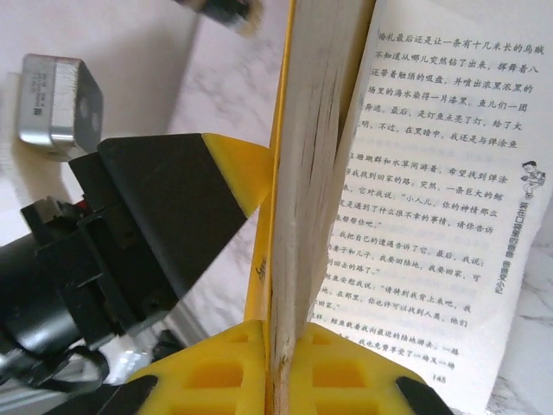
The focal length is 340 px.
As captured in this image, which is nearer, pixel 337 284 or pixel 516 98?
pixel 516 98

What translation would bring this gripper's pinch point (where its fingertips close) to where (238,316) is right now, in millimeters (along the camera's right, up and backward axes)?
(-38, -71, -248)

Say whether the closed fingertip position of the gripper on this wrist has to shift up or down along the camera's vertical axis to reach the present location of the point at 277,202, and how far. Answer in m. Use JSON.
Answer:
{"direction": "up", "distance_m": 0.038}

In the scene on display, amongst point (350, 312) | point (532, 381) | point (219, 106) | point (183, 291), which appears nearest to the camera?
point (183, 291)

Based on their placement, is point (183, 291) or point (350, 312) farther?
point (350, 312)

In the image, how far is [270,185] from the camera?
0.132 metres

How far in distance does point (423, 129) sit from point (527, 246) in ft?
0.297

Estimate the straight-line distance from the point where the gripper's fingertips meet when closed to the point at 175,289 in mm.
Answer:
43

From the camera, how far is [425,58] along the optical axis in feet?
0.718

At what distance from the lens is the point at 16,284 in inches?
5.11

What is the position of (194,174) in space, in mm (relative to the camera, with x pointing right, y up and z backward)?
(-29, 13, -120)

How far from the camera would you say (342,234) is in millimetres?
248

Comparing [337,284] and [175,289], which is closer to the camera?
[175,289]

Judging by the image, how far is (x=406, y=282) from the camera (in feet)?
0.730

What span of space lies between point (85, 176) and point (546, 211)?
0.713 feet

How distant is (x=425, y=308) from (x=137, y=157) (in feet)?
0.628

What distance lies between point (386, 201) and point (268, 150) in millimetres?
121

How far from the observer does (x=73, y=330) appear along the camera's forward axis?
136 millimetres

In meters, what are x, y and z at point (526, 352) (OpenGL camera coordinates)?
(0.133, -0.076, -0.180)

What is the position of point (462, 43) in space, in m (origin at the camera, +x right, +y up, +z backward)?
(0.114, 0.102, -0.206)

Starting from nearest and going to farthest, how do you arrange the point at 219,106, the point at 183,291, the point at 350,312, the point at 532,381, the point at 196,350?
1. the point at 196,350
2. the point at 183,291
3. the point at 532,381
4. the point at 350,312
5. the point at 219,106

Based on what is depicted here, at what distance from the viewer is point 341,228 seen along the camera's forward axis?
24.9cm

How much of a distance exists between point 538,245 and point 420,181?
72 mm

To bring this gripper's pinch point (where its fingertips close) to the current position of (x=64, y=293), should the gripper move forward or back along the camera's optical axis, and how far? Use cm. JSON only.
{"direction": "forward", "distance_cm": 2.7}

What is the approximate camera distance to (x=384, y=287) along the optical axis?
0.757 ft

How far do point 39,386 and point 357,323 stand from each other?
186mm

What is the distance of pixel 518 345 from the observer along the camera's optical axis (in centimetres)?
18.2
